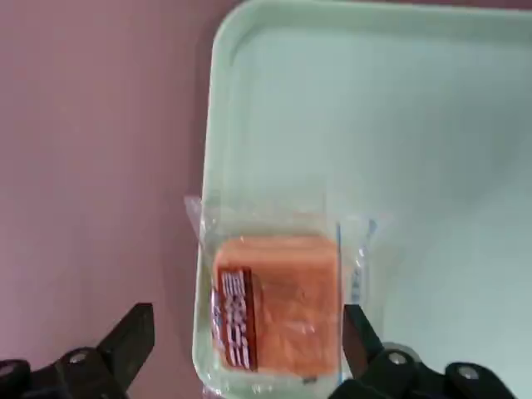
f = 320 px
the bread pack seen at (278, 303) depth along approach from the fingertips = 0.6 inches
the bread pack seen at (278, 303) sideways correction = right by 0.6 inches
